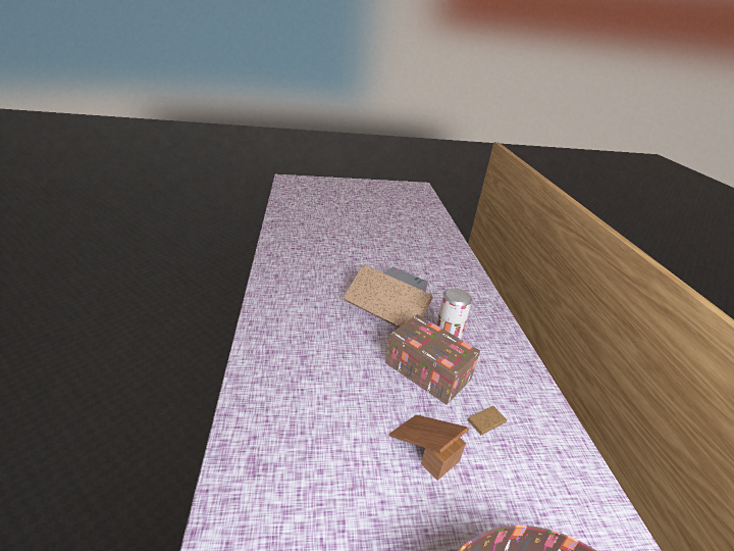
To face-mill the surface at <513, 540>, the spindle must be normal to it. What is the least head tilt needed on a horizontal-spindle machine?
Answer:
~8°
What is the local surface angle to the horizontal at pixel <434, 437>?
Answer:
~35°
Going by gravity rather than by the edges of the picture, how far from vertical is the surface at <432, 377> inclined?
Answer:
~0°
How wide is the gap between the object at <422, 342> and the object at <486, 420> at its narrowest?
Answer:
~4 centimetres
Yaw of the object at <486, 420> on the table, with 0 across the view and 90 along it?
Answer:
~30°
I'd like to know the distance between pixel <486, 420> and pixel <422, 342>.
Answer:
~16 centimetres
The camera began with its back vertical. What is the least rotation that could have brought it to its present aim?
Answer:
~32°
